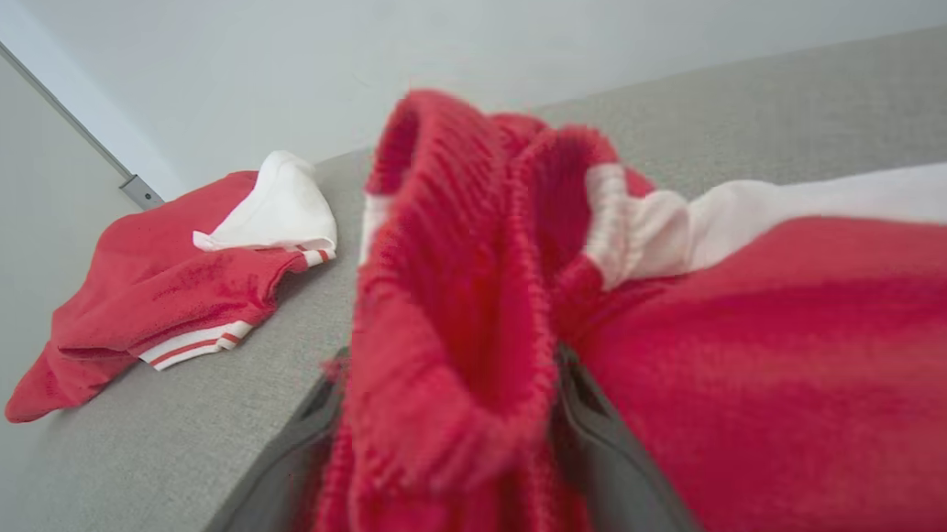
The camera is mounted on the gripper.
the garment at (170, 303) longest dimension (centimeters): 19.2
